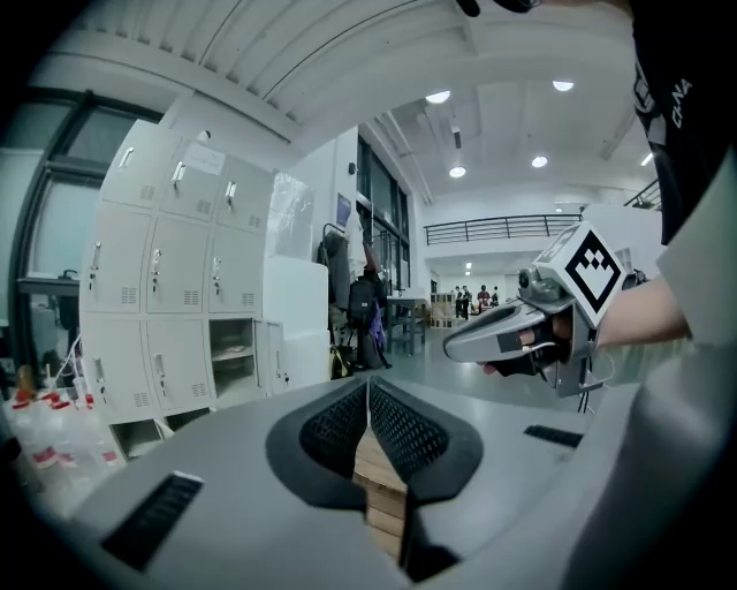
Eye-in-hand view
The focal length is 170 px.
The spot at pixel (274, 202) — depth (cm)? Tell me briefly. Looks like 109 centimetres.
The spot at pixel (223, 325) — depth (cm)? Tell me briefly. Looks like 106 centimetres.
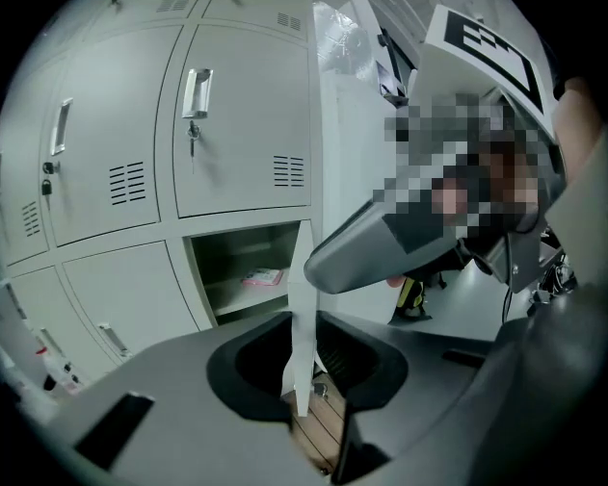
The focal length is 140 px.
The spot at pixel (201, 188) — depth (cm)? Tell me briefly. Looks like 21 centimetres.
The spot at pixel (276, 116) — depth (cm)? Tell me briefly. Looks like 23 centimetres.
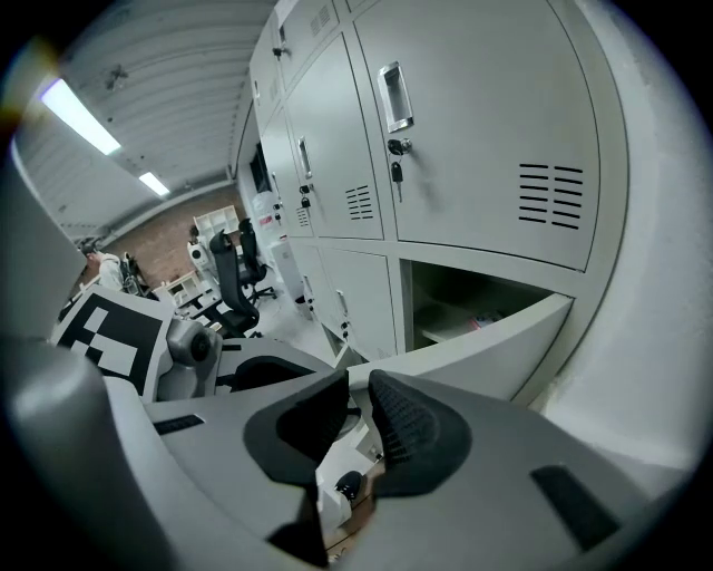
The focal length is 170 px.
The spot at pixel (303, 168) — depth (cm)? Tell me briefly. Looks like 40 centimetres.
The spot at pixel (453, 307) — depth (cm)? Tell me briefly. Looks like 47 centimetres.
